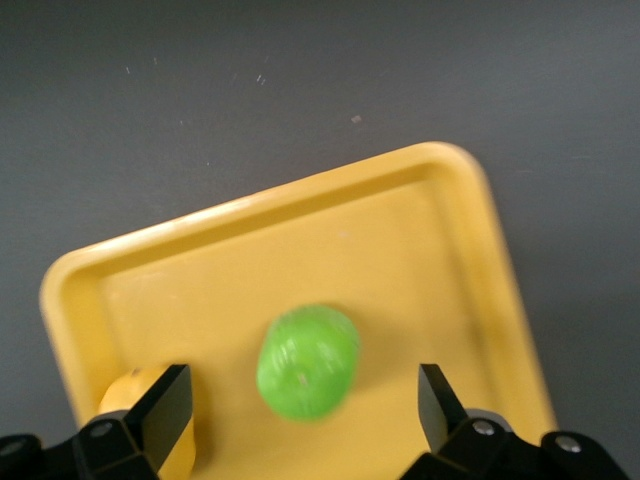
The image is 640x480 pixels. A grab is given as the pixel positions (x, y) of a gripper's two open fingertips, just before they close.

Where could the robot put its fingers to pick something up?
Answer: [[247, 347], [369, 374]]

